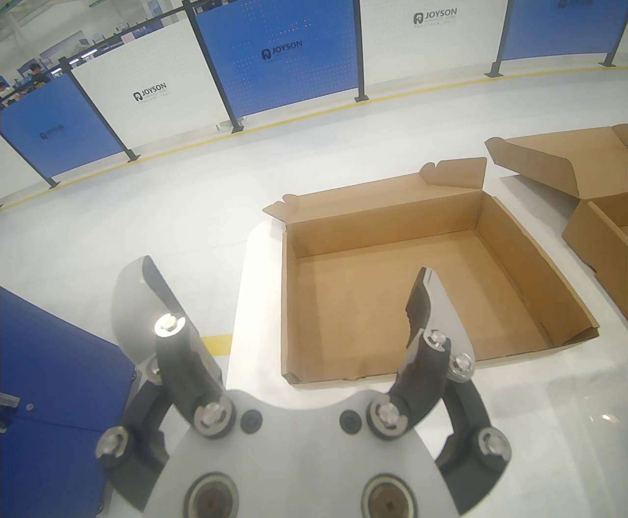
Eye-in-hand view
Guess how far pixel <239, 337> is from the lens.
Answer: Roughly 34 centimetres.
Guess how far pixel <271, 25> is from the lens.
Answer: Roughly 214 centimetres.
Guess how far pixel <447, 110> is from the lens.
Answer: Roughly 214 centimetres.
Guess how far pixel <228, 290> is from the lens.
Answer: Roughly 133 centimetres.
